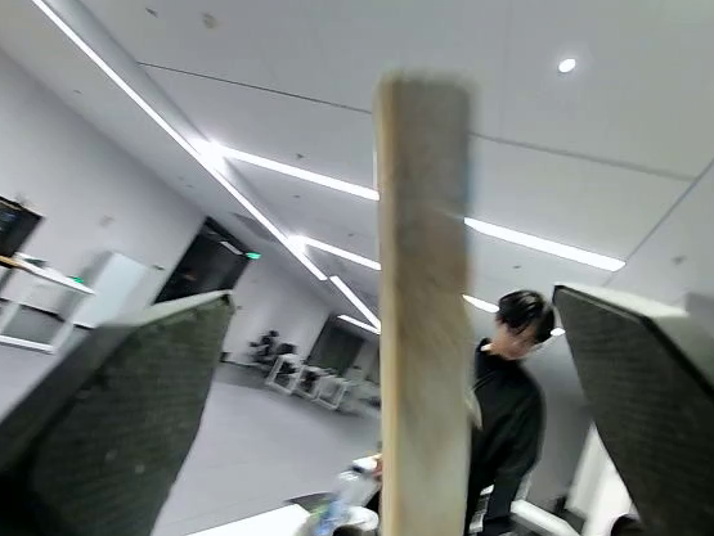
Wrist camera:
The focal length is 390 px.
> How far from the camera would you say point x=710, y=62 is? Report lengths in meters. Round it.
The range from the camera to point x=710, y=62 is 1.5 metres.
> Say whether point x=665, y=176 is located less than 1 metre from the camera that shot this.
no
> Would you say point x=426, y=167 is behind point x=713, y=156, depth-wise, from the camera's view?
no
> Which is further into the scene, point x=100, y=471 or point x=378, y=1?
Of the pair point x=100, y=471 and point x=378, y=1, the one farther out is point x=378, y=1.
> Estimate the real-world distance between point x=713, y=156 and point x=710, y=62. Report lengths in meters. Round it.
Measured in 3D, the distance from point x=713, y=156 to point x=710, y=62 is 0.5 metres.
